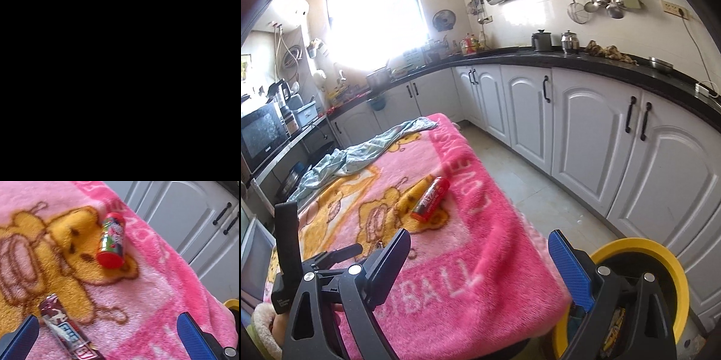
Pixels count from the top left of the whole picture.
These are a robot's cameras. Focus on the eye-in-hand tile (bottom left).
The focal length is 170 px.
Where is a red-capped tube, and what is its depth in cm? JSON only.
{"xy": [112, 241], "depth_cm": 20.1}
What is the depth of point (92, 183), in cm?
34.3
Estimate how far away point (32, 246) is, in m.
0.189
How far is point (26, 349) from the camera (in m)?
0.088
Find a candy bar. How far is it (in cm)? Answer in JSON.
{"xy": [73, 340], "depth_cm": 13.2}
